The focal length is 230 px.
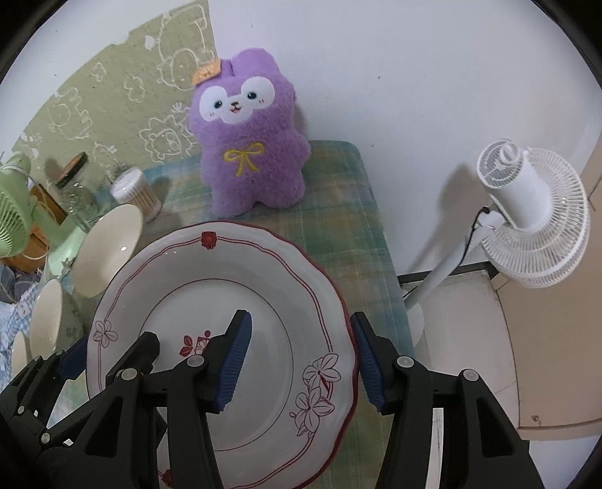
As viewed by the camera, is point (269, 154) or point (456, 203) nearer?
point (269, 154)

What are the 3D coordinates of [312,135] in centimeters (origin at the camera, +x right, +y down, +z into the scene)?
(2.1, -20.2, 34.9)

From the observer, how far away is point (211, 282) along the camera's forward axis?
0.485 feet

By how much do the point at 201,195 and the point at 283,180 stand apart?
5.50 inches

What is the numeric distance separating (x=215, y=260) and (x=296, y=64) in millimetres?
292

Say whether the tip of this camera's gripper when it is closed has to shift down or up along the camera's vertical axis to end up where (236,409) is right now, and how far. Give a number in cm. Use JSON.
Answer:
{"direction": "down", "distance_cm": 5.3}

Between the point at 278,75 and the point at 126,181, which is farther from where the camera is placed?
the point at 126,181

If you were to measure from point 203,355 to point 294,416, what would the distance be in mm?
57

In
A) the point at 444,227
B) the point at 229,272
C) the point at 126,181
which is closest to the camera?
the point at 229,272

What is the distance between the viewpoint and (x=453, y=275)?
3.100ft

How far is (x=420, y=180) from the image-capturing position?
0.44 metres

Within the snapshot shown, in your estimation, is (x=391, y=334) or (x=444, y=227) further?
(x=444, y=227)

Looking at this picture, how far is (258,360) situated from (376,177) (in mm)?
424

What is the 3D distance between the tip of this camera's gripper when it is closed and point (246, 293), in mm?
39

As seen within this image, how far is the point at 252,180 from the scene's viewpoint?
23.9cm

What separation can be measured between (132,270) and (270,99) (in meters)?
0.22

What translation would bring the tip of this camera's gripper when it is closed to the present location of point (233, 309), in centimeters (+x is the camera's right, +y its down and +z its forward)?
(-4.2, -0.4, 1.0)

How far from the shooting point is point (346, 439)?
0.480 feet

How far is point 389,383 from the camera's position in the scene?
2.67 inches

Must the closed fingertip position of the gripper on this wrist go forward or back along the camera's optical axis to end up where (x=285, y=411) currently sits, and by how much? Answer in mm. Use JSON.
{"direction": "back", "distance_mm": 27}

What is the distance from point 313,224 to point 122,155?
392mm

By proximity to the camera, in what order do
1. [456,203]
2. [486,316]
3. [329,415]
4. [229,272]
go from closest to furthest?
[329,415] < [229,272] < [456,203] < [486,316]

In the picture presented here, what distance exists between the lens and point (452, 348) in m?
0.78

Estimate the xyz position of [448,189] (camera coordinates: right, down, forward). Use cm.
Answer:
(36.2, -16.5, 46.4)

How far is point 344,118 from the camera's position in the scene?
0.32 m

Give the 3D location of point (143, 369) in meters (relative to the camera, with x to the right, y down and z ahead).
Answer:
(-0.084, 0.060, 0.093)

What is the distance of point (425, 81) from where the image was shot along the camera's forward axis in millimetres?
249
